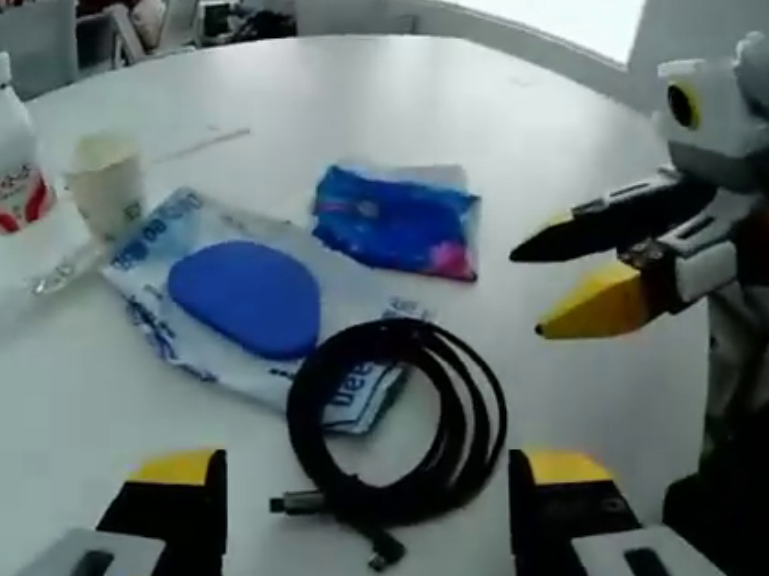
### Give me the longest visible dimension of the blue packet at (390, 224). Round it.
12 cm

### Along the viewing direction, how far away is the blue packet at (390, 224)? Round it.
30 cm

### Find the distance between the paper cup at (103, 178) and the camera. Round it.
21 cm

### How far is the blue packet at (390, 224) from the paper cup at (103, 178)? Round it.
22 cm

